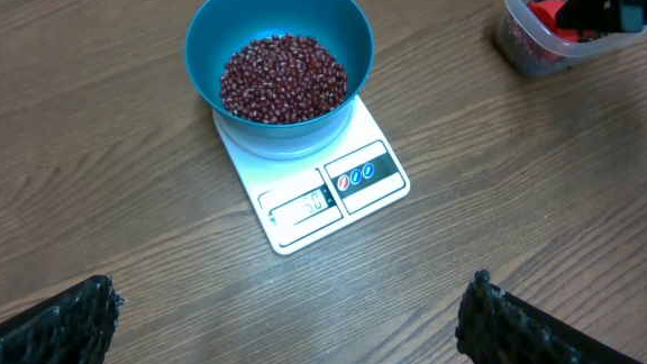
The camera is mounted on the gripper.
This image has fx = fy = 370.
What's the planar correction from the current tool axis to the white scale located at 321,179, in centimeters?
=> 2.7cm to the right, 9.8cm down
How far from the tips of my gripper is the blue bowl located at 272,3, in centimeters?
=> roughly 34.6cm
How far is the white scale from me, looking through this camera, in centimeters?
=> roughly 36.4cm
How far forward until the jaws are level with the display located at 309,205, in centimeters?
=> roughly 23.4cm
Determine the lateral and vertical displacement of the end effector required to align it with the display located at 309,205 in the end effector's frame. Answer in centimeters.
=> 1.5cm to the right, 11.7cm down
